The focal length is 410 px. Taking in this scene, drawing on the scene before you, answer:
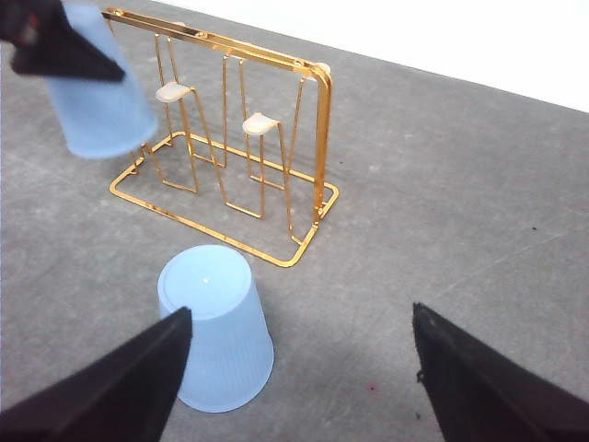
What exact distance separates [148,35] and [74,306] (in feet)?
1.77

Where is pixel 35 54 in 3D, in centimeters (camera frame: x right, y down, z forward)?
(-19.5, -12.1, 30.5)

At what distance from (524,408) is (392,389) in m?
0.27

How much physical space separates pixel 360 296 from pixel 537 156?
328 mm

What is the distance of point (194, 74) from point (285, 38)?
198mm

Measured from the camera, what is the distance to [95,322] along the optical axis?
1.151 ft

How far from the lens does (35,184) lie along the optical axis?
461 mm

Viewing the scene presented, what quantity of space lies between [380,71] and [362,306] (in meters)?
0.44

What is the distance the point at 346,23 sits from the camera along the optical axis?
27.51 inches

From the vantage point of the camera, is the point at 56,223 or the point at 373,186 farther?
the point at 373,186

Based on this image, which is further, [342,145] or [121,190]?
[342,145]

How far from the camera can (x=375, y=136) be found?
55.1 cm

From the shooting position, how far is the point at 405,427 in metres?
0.30

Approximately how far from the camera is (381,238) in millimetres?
428

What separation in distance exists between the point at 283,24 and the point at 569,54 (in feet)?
1.50

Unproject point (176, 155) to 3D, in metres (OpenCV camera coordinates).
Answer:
(-0.154, -0.079, 0.508)

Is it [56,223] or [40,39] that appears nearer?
[40,39]

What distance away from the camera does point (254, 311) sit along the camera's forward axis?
0.27 metres

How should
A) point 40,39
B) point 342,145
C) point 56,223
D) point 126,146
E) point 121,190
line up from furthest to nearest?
point 342,145 → point 121,190 → point 56,223 → point 126,146 → point 40,39

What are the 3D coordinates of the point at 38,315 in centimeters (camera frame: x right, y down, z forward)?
(-22.3, 8.1, 35.3)

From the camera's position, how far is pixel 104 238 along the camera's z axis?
1.358 feet

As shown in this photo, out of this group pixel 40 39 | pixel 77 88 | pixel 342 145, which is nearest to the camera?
pixel 40 39

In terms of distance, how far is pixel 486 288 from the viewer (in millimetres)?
392
